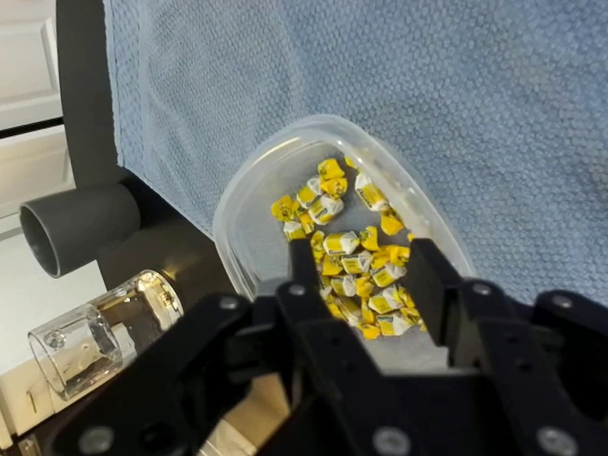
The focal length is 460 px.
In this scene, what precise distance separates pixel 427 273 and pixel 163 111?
0.334 meters

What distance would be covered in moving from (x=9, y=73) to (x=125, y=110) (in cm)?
145.4

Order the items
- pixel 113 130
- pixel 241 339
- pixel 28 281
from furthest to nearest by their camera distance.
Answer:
pixel 28 281 → pixel 113 130 → pixel 241 339

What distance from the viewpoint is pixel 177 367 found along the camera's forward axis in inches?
3.71

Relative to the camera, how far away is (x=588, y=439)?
0.073m

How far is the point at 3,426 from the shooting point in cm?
168.7

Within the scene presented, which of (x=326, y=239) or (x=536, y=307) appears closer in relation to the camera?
(x=536, y=307)

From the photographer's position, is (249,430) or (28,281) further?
(28,281)

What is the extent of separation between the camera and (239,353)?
0.116 meters

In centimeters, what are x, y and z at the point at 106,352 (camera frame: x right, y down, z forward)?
(-22.9, 14.4, 52.6)

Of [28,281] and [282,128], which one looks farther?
[28,281]

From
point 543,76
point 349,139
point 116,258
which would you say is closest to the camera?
point 543,76

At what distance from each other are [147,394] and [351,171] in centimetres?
22.7

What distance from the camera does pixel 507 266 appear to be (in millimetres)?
256

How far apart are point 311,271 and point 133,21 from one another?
13.91 inches

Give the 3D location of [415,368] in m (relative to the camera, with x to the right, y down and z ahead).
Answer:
(0.073, 0.094, 0.312)

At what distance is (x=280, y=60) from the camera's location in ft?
1.010

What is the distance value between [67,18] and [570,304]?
0.532 meters

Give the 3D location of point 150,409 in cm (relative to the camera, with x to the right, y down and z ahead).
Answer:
(-2.8, 3.3, 8.4)

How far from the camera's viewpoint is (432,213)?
0.824 ft

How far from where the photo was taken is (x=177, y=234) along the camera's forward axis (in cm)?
49.6

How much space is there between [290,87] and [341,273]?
132 millimetres

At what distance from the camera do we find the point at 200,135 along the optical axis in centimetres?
39.4
